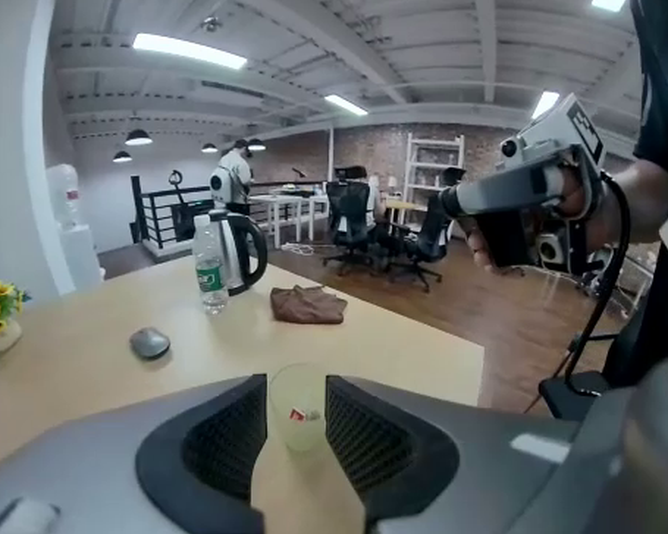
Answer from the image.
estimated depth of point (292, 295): 54.6 centimetres
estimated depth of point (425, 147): 422.6 centimetres
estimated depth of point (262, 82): 308.8 centimetres
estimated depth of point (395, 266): 284.0 centimetres
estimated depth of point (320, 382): 25.1 centimetres
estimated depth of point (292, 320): 47.0 centimetres
